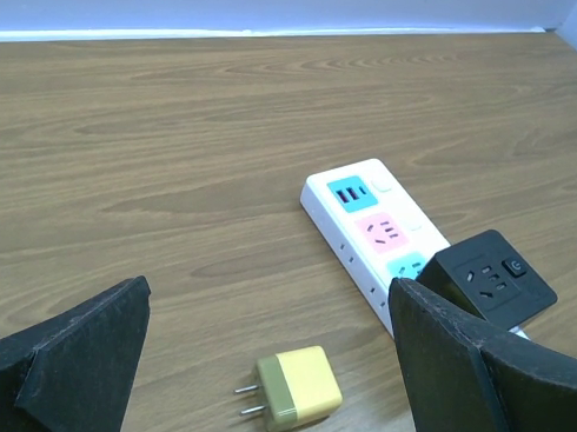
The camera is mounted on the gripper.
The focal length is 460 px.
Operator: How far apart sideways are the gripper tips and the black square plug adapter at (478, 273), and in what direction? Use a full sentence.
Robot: I need to move sideways to line up with the black square plug adapter at (478, 273), and the move is 119mm right.
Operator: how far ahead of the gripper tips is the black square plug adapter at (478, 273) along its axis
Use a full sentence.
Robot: The along-axis distance from the fingertips to the black square plug adapter at (478, 273) works out to 72mm.
